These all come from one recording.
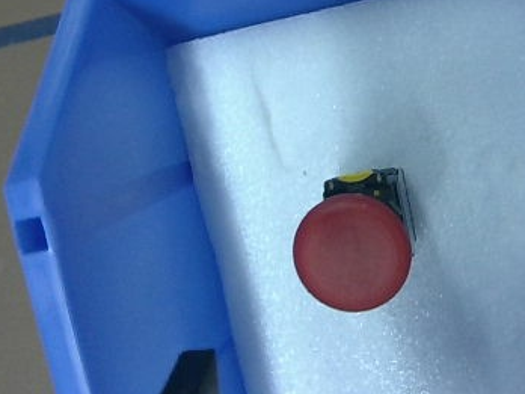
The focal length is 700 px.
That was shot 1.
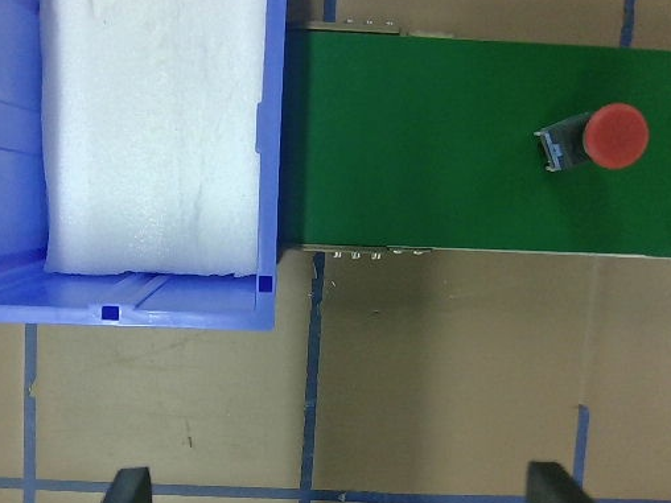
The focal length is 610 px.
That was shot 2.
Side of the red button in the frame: right.
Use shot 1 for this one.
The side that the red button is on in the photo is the right.
